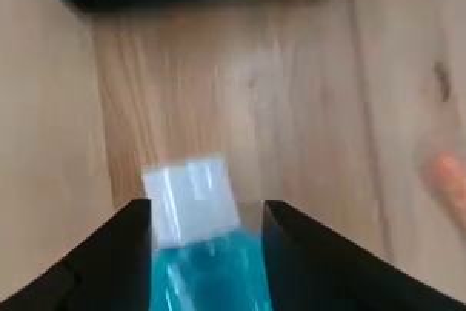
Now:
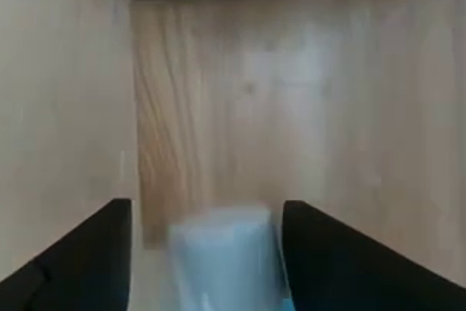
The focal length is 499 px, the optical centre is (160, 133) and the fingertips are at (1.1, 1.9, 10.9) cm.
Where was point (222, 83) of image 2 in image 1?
[168, 83]
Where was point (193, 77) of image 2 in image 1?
[145, 80]
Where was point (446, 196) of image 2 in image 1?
[359, 160]
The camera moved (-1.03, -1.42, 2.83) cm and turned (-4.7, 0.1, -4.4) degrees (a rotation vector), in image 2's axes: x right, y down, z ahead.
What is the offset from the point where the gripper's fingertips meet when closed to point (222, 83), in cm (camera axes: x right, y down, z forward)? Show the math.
In image 1: (168, 83)
Lens distortion: small
With the camera's turn undone = (168, 83) rotated by (4.7, -0.1, 4.4) degrees = (173, 42)
Shift in x = 173 − 222 = -49 px
Pixels from centre = 173 − 160 = 13 px
Depth = (focal length × move right − pixels from centre × move ahead) / shift = (499 × (-1.03) − 13 × 2.83) / (-49) = (-513.97 − 36.79) / (-49) = -550.76 / (-49) = 11.2 cm
Right of the camera = (x − centre x) × depth / focal length = (222 − 160) × 11.2 / 499 = 1.4 cm
Down from the camera = (y − centre y) × depth / focal length = (83 − 133) × 11.2 / 499 = -1.1 cm
Offset = (right, down, depth) − fingertips = (1.4, -1.1, 11.2) − (1.1, 1.9, 10.9) = (0.3, -3.0, 0.3) cm
Would closing now pinch that exact spot? no
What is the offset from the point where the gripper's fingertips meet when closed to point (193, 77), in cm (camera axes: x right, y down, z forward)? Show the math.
In image 1: (145, 80)
Lens distortion: small
With the camera's turn undone = (145, 80) rotated by (4.7, -0.1, 4.4) degrees = (150, 37)
Shift in x = 150 − 193 = -43 px
Pixels from centre = 150 − 160 = -10 px
Depth = (focal length × move right − pixels from centre × move ahead) / shift = (499 × (-1.03) − (-10) × 2.83) / (-43) = (-513.97 − (-28.3)) / (-43) = -485.67 / (-43) = 11.3 cm
Right of the camera = (x − centre x) × depth / focal length = (193 − 160) × 11.3 / 499 = 0.7 cm
Down from the camera = (y − centre y) × depth / focal length = (77 − 133) × 11.3 / 499 = -1.3 cm
Offset = (right, down, depth) − fingertips = (0.7, -1.3, 11.3) − (1.1, 1.9, 10.9) = (-0.4, -3.2, 0.4) cm
Would closing now pinch that exact spot? no
